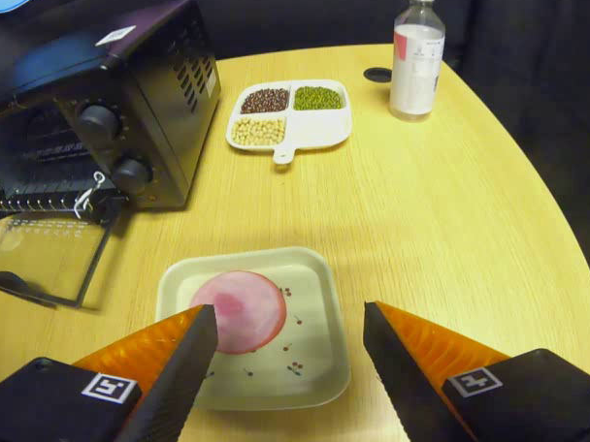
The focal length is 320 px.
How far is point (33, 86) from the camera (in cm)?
19.1
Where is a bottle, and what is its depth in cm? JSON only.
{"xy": [416, 27], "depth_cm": 30.1}
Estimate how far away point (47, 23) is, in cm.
51.8
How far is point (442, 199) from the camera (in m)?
0.30
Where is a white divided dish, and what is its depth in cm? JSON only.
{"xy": [317, 129], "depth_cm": 38.2}
